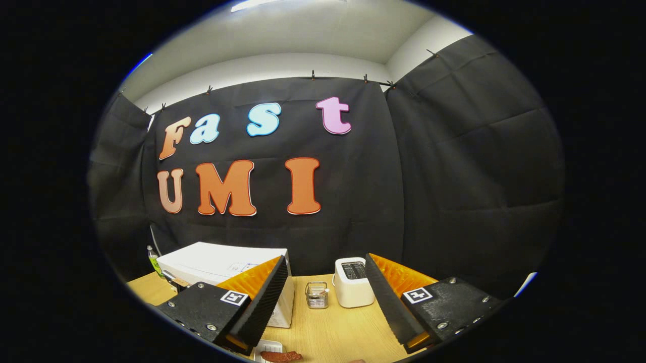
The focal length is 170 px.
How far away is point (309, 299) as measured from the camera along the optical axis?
0.436m

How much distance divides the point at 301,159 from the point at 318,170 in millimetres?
107

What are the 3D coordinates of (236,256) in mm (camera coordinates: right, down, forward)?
(-300, 278, 444)

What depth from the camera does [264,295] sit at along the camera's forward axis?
79mm

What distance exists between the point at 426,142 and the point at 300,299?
1038 millimetres

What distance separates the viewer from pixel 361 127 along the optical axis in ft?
2.815

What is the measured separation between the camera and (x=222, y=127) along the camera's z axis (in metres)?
0.738

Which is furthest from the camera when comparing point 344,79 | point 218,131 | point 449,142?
point 344,79

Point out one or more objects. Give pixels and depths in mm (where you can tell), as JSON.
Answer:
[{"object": "green bottle", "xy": [153, 259]}, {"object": "white toaster", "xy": [353, 282], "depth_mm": 389}, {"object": "microwave", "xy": [222, 264], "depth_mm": 358}, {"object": "small glass holder", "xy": [316, 295]}, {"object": "white plate", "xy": [267, 346]}]

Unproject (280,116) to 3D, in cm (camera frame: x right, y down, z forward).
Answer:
(-24.1, -43.1, 79.6)

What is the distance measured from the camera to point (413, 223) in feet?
2.557

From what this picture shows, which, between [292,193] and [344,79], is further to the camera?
[344,79]

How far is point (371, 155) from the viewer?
0.846 m

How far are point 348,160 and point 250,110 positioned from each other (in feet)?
2.146

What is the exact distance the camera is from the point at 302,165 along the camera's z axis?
77.8 cm

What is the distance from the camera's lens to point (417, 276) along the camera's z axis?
87mm

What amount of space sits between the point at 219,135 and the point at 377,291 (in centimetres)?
99.1
